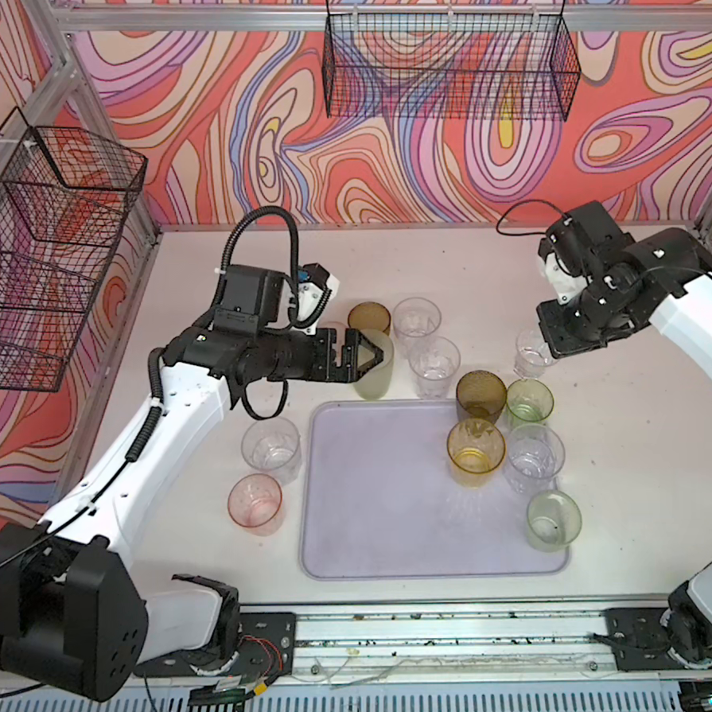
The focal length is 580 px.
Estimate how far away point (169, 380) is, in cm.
53.9
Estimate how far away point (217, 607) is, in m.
0.647
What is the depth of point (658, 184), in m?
1.206
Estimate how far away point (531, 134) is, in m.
1.112
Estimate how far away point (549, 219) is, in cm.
125.9
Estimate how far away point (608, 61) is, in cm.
100.3
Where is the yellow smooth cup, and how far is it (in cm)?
(475, 448), 91.6 cm
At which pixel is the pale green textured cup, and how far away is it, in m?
(554, 517), 0.847 m
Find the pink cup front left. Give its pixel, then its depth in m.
(255, 502), 0.860 m
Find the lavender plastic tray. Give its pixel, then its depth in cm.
(383, 497), 87.0 cm
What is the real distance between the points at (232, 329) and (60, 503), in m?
0.236
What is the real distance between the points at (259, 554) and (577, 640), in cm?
44.6
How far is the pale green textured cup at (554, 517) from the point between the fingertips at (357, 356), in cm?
37.3
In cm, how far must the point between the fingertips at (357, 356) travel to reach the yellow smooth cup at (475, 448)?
26.2
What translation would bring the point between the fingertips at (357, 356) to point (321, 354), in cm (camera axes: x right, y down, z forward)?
-3.5, -1.4, -10.0
